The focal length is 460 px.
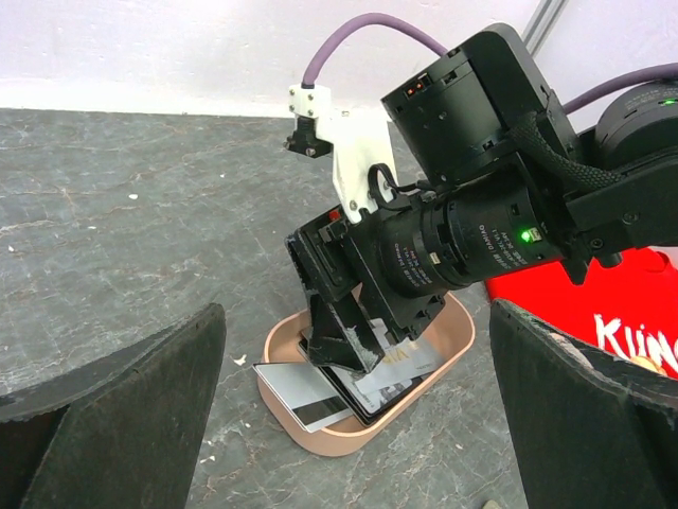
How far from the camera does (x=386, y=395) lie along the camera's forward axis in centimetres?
34.9

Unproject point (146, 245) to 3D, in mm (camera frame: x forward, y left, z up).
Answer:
(408, 168, 8)

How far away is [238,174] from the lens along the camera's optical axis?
520mm

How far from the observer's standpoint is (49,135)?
0.472 meters

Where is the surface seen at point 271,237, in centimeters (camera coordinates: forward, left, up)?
(46.3, 6.7, 1.7)

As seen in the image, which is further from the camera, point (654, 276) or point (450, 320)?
point (654, 276)

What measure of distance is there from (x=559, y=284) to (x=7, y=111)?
0.629 meters

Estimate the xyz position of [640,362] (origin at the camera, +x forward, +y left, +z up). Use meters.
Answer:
(0.486, -0.333, -0.119)

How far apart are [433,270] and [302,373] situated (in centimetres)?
13.7

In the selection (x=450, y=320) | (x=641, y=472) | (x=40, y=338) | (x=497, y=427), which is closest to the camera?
(x=641, y=472)

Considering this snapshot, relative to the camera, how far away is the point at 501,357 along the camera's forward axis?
134 mm

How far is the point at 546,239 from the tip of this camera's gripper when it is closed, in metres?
0.108

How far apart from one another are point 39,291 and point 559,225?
13.94 inches

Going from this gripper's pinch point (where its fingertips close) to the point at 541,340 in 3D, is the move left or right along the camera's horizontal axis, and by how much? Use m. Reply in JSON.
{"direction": "right", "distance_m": 0.042}

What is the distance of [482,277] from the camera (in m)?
0.240

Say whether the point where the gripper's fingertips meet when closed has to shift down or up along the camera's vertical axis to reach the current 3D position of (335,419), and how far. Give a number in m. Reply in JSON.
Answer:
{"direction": "down", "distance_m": 0.093}

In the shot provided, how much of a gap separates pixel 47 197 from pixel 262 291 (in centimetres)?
20.6

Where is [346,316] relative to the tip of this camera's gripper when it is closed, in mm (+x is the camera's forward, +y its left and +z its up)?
(136, 1, -20)

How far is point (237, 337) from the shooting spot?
368 mm

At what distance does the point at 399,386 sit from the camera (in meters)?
0.358

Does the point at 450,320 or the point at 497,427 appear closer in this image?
the point at 497,427

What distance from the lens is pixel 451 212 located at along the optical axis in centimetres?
23.1

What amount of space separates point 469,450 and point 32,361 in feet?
1.051

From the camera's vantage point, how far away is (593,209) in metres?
0.187

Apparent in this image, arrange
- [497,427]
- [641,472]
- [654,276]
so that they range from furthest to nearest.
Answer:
1. [654,276]
2. [497,427]
3. [641,472]

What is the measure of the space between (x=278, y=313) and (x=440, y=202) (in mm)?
206

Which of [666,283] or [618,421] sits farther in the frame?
[666,283]
